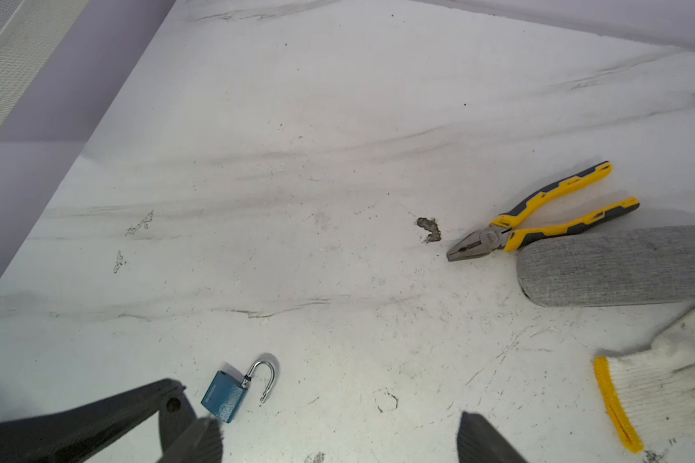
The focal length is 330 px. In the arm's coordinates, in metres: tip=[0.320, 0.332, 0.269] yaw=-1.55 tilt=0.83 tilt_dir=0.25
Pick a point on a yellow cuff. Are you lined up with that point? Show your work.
Yellow cuff: at (617, 405)
Spot straight below the gripper: (394, 385)
Offset right in the image ≈ 0.181 m
Offset up in the image ≈ -0.014 m
Image right, in the arm's axes = (cos(yaw), sin(yaw)) = (cos(-1.55), sin(-1.55)) = (0.021, -1.000)
Image up, in the arm's axes = (-sin(yaw), cos(yaw)) = (1.000, 0.021)
Move = offset right × image right + offset up × image up = 0.181 × (0.021, -1.000) + (-0.014) × (1.000, 0.021) = (-0.010, -0.181) m
Goal = tip + move = (0.320, 0.332) + (-0.010, -0.181) = (0.310, 0.151) m
Distance to move = √((-0.010)² + (-0.181)²) = 0.181 m
Lined up (within 0.02 m)? 0.181 ≥ 0.02, so no
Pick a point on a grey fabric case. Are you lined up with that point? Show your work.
Grey fabric case: at (626, 266)
Spot straight below the gripper: (394, 385)
Offset right in the image ≈ 0.199 m
Offset up in the image ≈ 0.089 m
Image right, in the arm's axes = (cos(yaw), sin(yaw)) = (cos(-1.55), sin(-1.55)) = (0.021, -1.000)
Image up, in the arm's axes = (-sin(yaw), cos(yaw)) = (1.000, 0.021)
Move = offset right × image right + offset up × image up = 0.199 × (0.021, -1.000) + 0.089 × (1.000, 0.021) = (0.093, -0.197) m
Goal = tip + move = (0.320, 0.332) + (0.093, -0.197) = (0.413, 0.135) m
Distance to move = √(0.093² + (-0.197)²) = 0.218 m
Lined up (within 0.02 m)? 0.218 ≥ 0.02, so no
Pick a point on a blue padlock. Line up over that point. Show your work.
Blue padlock: at (223, 397)
Spot straight below the gripper: (394, 385)
Offset right in the image ≈ -0.173 m
Offset up in the image ≈ -0.009 m
Image right, in the arm's axes = (cos(yaw), sin(yaw)) = (cos(-1.55), sin(-1.55)) = (0.021, -1.000)
Image up, in the arm's axes = (-sin(yaw), cos(yaw)) = (1.000, 0.021)
Move = offset right × image right + offset up × image up = -0.173 × (0.021, -1.000) + (-0.009) × (1.000, 0.021) = (-0.013, 0.173) m
Goal = tip + move = (0.320, 0.332) + (-0.013, 0.173) = (0.307, 0.505) m
Distance to move = √((-0.013)² + 0.173²) = 0.173 m
Lined up before the move (within 0.02 m)? 0.173 ≥ 0.02, so no
